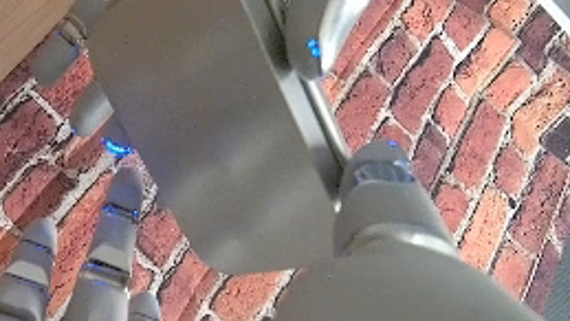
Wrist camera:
[request] I'd like the distance from the camera to point column 207, row 311.
[reply] 58.5 cm
[request] I'd like the distance from the camera to point column 42, row 95.
[reply] 56.1 cm
[request] I'd like the distance from the camera to point column 520, row 128.
[reply] 98.4 cm
[request] I'd like the distance from the camera to point column 498, row 53.
[reply] 101.7 cm
[request] I'd like the distance from the camera to point column 62, row 181.
[reply] 53.4 cm
[request] I'd like the distance from the camera to point column 370, row 40.
[reply] 89.1 cm
[request] Where along the depth axis is point column 377, row 126, counting from the camera?
[reply] 83.3 cm
